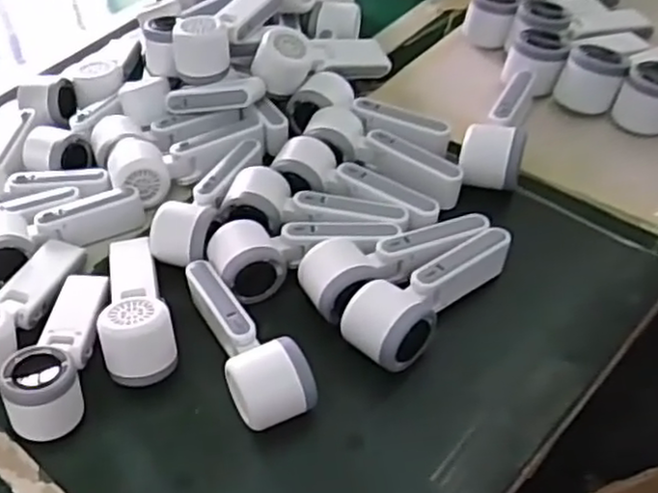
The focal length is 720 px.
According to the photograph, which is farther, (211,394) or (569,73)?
(569,73)

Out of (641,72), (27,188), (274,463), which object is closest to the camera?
(274,463)

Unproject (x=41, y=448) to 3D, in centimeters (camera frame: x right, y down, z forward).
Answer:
(-22.4, 15.7, 52.4)

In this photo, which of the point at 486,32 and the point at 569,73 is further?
the point at 486,32

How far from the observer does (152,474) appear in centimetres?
51.7

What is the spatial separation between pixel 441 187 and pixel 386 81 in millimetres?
229

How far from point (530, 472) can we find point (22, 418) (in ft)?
1.233

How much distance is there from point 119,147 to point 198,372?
27.3 centimetres

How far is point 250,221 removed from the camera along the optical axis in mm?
641

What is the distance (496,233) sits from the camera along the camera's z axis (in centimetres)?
64.4

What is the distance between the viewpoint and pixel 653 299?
63.4 cm

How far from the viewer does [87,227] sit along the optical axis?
2.191 feet

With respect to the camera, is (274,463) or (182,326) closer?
(274,463)

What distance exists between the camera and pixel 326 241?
2.034 ft

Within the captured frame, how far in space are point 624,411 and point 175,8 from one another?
0.899 m

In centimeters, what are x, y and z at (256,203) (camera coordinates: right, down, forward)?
(-7.0, -3.9, 66.9)

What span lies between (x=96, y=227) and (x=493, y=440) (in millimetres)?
400

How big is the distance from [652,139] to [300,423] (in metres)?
0.480

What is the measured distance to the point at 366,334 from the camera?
0.564 metres

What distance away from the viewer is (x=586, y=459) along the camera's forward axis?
1245mm

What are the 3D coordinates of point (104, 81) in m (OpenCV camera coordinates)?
(-0.262, -0.191, 0.819)

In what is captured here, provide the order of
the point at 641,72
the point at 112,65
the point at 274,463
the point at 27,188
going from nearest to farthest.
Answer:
the point at 274,463 < the point at 27,188 < the point at 641,72 < the point at 112,65

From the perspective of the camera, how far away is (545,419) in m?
0.554
